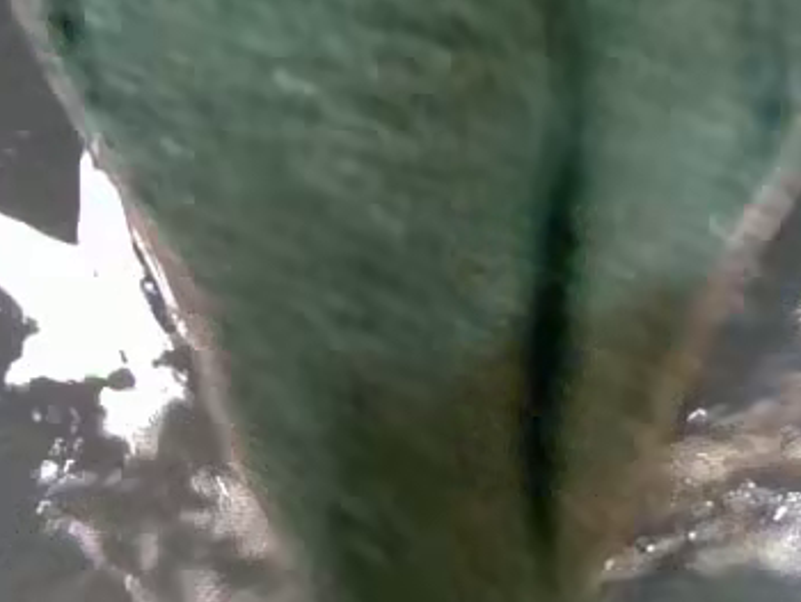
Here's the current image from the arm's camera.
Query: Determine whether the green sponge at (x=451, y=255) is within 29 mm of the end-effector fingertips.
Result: No.
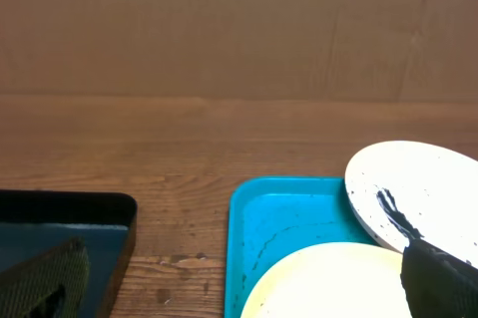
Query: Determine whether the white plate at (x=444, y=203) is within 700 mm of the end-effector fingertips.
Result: Yes.
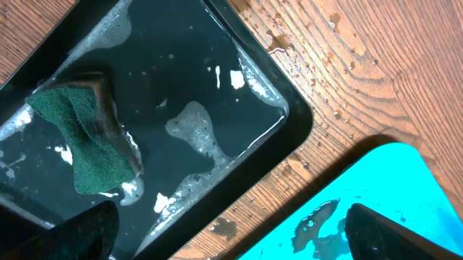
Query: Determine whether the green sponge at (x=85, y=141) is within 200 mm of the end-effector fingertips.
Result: Yes.
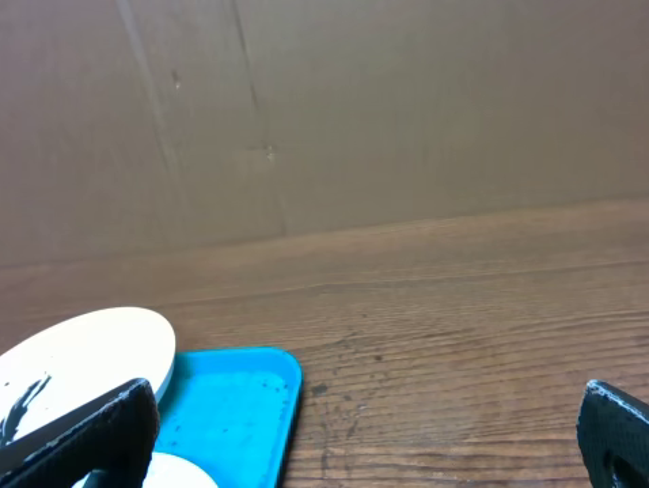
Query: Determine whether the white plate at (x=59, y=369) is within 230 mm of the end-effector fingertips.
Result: No.
